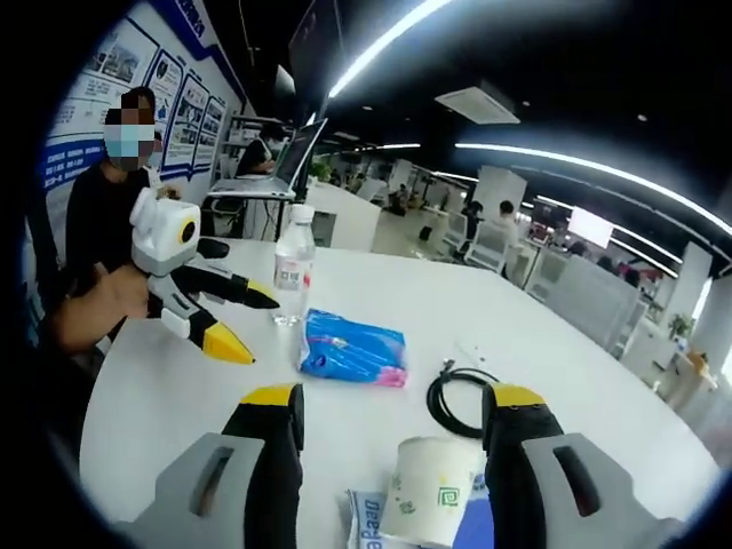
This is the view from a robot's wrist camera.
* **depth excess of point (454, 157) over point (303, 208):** 4.7 m
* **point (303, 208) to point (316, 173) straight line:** 2.9 m
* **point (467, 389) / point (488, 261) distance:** 2.8 m
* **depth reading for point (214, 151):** 3.1 m
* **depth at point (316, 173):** 2.8 m
